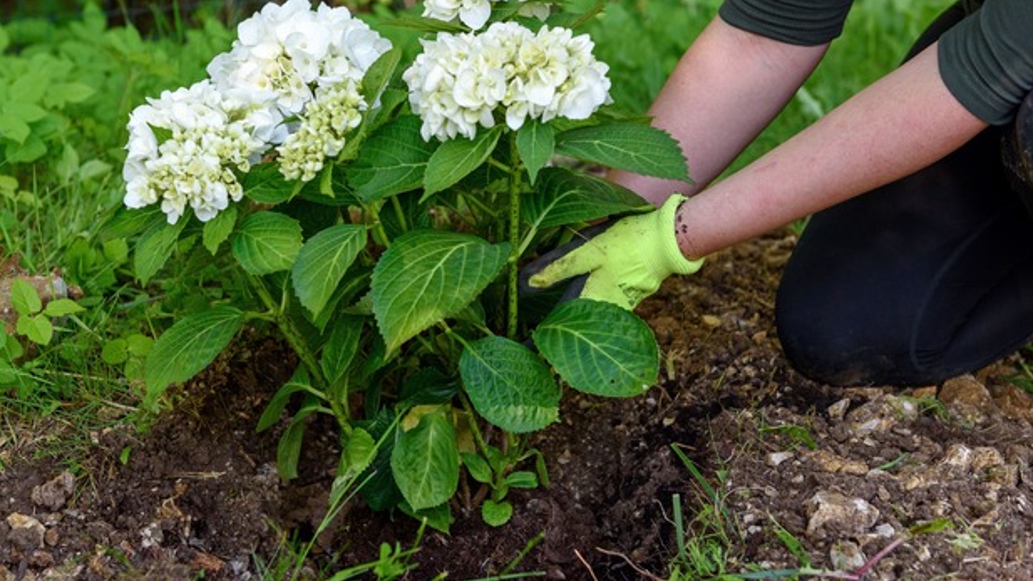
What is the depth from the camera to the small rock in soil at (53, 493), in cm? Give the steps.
Opposite edges: (32, 502), (76, 479)
Actual size parallel to the image plane: about 7.1 cm
Size in the image = sqrt((76 - 32)^2 + (502 - 479)^2) = 50 px
Focal length: about 1400 px
Distance from the camera = focal length * actual size / size in the image = 1400 * 7.1 / 50 = 198.8 cm
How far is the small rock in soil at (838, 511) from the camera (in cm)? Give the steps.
Opposite edges: (807, 512), (879, 516)
Actual size parallel to the image plane: about 10.0 cm
Size in the image = sqrt((879 - 807)^2 + (516 - 512)^2) = 72 px
Distance from the camera = focal length * actual size / size in the image = 1400 * 10.0 / 72 = 194.4 cm
